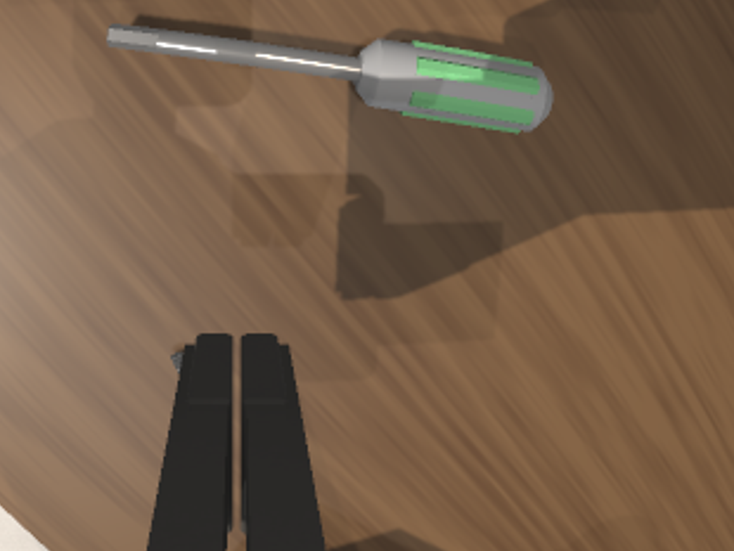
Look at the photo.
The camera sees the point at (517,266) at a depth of 164 millimeters.
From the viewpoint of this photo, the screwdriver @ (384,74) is 133 millimeters away.
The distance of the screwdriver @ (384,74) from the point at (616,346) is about 92 millimeters.
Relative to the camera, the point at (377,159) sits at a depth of 152 millimeters.
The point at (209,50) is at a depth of 130 millimeters.
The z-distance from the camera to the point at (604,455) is 185 millimeters.
